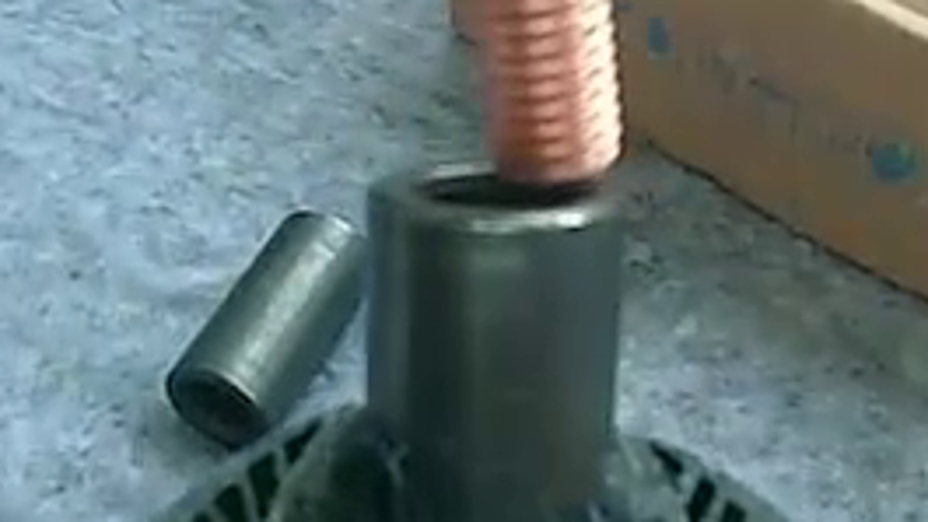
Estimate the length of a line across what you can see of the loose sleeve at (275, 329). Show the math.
Actual span ≈ 1.8 cm
Edge pixels: (229, 295), (325, 366)
Span in pixels = √((325 - 229)² + (366 - 295)²) = 119 px
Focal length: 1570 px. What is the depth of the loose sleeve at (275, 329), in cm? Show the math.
Distance from the camera = focal length × actual span / span in pixels = 1570 × 1.8 / 119 = 23.7 cm
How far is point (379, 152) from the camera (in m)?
0.281
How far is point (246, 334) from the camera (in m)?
0.232
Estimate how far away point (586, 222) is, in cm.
10.4
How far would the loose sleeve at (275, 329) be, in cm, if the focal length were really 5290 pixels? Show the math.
Distance from the camera = focal length × actual span / span in pixels = 5290 × 1.8 / 119 = 80.0 cm
